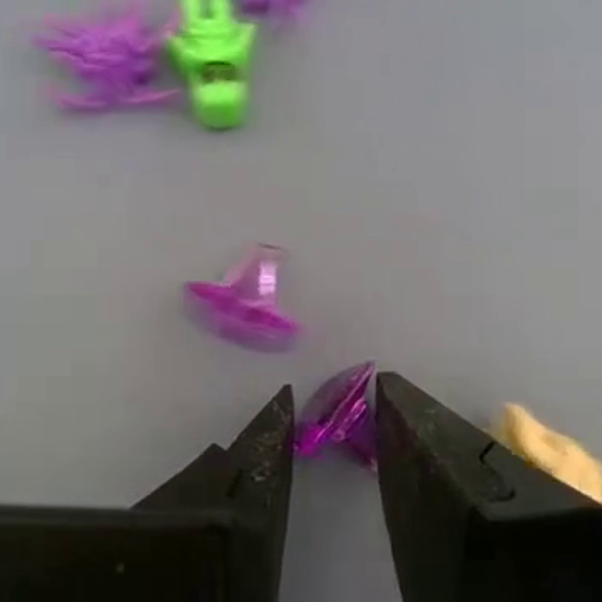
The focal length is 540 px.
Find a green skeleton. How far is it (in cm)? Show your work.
Pixel: (211, 42)
Edges: (174, 59), (247, 67)
Size in pixels = sqrt((247 - 174)**2 + (67 - 59)**2) = 73 px
True size ~ 1.7 cm
Distance from the camera = focal length * true size / size in pixels = 540 * 1.7 / 73 = 12.6 cm
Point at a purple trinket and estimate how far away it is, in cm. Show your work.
Pixel: (233, 303)
Edges: (232, 270), (276, 351)
Size in pixels = sqrt((276 - 232)**2 + (351 - 270)**2) = 92 px
True size ~ 2.0 cm
Distance from the camera = focal length * true size / size in pixels = 540 * 2.0 / 92 = 11.7 cm
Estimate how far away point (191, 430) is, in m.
0.105
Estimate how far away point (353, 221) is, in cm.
12.3
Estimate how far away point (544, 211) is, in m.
0.130
